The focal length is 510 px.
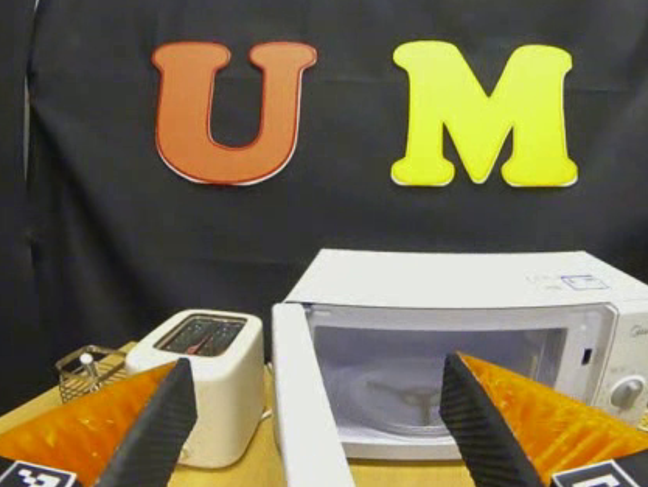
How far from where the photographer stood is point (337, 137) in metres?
0.839

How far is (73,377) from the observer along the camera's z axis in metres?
0.546

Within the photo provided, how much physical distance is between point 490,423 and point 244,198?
791 millimetres

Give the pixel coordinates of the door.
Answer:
(314, 473)

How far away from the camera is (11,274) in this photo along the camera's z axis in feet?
2.783

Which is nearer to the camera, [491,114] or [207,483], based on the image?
[207,483]

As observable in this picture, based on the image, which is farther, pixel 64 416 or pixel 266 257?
pixel 266 257

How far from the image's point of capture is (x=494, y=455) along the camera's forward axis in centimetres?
10.2

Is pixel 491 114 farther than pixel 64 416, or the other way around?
pixel 491 114

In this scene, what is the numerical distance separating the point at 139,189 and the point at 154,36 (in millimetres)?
330

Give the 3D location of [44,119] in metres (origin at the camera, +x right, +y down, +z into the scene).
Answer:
(-0.559, -0.254, 0.847)

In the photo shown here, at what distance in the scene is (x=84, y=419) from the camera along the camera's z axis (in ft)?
0.350

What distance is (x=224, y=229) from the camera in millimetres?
880

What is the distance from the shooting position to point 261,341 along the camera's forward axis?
62.1cm

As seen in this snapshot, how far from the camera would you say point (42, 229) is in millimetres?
907

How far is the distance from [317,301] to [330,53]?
567 millimetres

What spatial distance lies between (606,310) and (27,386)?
105.1 centimetres

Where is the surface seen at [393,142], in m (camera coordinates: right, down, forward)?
(0.121, -0.195, 0.832)
